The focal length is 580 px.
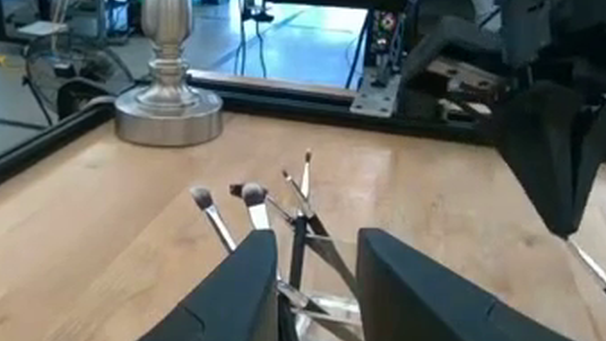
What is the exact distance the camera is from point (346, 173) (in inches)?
23.66

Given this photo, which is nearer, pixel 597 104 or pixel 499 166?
pixel 597 104

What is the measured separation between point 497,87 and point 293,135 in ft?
1.178

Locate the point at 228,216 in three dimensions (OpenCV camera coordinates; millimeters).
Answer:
(-65, 39, 498)

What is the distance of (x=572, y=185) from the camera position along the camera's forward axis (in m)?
0.332

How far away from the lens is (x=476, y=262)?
0.460 m

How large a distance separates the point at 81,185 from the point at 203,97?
0.209 m

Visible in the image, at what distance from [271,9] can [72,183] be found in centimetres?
75.3

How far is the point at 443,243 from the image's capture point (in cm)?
48.6

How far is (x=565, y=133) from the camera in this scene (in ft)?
1.103

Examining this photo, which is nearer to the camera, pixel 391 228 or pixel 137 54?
pixel 391 228

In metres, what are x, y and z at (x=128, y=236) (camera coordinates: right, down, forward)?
(-0.139, 0.052, 0.453)

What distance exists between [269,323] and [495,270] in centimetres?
40.1

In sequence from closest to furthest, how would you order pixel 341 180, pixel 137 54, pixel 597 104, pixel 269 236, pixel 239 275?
1. pixel 239 275
2. pixel 269 236
3. pixel 597 104
4. pixel 341 180
5. pixel 137 54

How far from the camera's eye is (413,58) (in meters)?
0.354

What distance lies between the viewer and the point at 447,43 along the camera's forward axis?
33.1 cm

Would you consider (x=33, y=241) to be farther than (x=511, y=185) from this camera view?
No

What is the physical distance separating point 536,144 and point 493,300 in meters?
0.286

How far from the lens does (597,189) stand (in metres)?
0.603

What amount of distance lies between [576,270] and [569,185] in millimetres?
160

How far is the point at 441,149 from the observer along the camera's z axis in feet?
2.229

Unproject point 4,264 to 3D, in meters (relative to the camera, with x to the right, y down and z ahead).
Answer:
(-0.214, 0.068, 0.401)

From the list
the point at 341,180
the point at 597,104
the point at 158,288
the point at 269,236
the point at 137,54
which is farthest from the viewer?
the point at 137,54
